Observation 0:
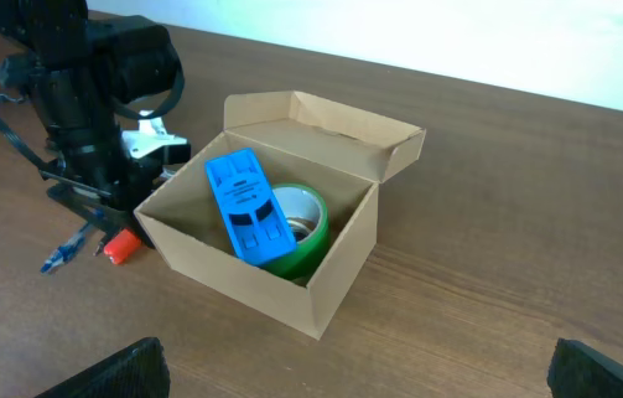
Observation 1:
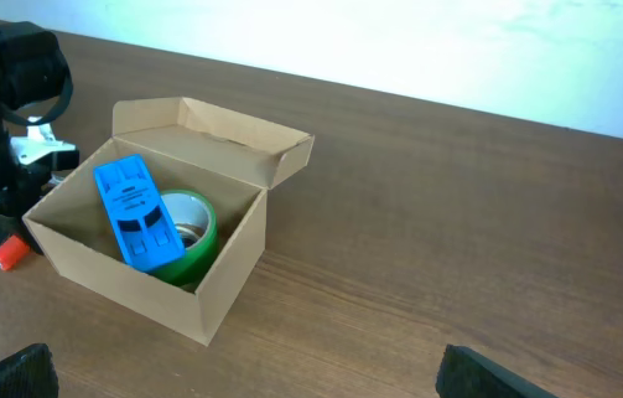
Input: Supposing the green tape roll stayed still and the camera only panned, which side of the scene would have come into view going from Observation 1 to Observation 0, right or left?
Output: left
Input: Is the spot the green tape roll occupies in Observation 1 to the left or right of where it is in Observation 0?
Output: left
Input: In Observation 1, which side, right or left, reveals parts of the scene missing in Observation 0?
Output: right
